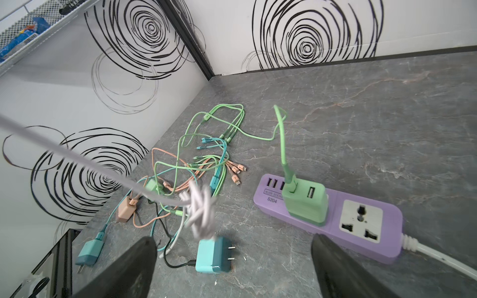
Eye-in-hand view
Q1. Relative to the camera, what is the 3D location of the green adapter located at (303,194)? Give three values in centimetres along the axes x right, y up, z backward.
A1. [7.3, -4.5, -17.2]

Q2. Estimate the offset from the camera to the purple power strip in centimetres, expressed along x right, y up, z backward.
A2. [14.1, -9.0, -15.4]

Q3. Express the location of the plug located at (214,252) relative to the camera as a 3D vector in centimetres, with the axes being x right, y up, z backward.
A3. [-2.6, -13.9, -23.6]

